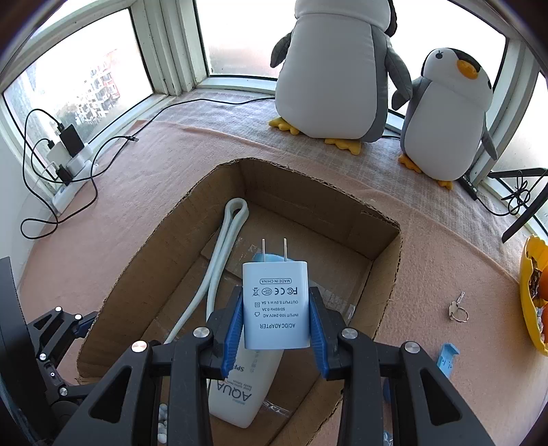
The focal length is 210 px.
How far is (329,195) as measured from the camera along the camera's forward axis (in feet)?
0.546

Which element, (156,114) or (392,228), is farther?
(156,114)

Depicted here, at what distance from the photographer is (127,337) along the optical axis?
0.146 metres

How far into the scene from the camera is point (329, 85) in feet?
0.706

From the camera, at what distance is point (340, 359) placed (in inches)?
2.56

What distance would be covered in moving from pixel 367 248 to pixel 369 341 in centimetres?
12.8

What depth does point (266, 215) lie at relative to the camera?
221 mm

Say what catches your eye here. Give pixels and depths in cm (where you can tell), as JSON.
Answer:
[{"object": "ring", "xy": [458, 308]}, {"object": "yellow bowl", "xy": [527, 295]}, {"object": "bottle", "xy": [240, 395], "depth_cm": 12.0}, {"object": "strap", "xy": [226, 240], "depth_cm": 19.2}, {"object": "blue clip", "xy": [447, 359]}, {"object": "open cardboard box", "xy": [384, 274], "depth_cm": 14.3}]

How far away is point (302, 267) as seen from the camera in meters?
0.110

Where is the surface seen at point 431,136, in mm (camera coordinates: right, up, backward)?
(212, 139, -204)

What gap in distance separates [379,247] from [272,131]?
0.247m

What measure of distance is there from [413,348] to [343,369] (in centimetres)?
2.9

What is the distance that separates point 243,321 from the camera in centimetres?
10.3

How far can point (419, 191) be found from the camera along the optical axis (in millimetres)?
244

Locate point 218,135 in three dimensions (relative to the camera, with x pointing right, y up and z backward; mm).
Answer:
(-93, 168, -307)

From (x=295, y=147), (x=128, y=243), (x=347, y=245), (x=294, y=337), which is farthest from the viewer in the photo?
(x=295, y=147)

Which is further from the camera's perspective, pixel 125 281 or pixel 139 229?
pixel 139 229

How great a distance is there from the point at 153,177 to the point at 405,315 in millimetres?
365
